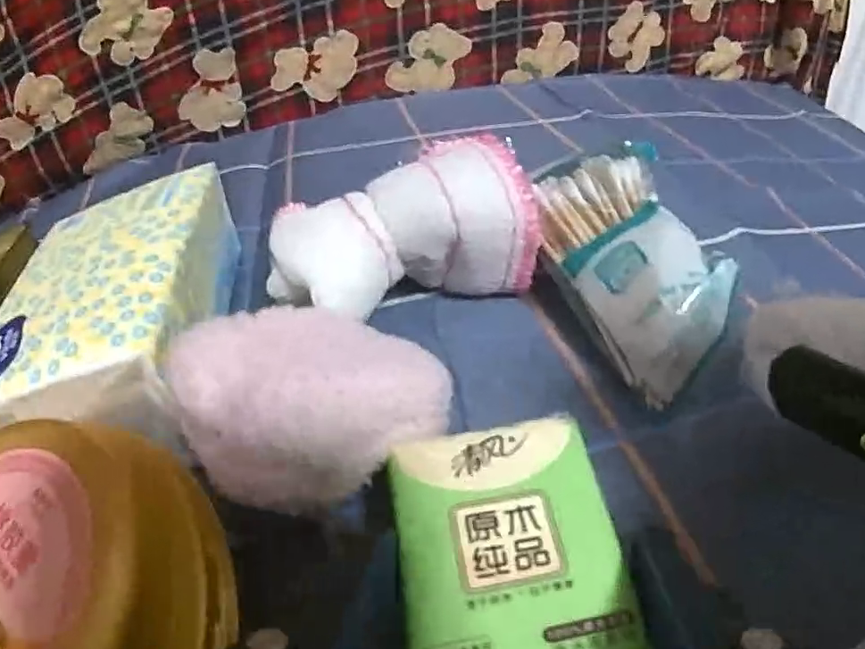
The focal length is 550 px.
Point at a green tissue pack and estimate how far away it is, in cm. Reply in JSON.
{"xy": [521, 608], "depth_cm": 10.2}
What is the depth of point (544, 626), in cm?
9.9
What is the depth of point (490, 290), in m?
0.20
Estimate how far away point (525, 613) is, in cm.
10.1
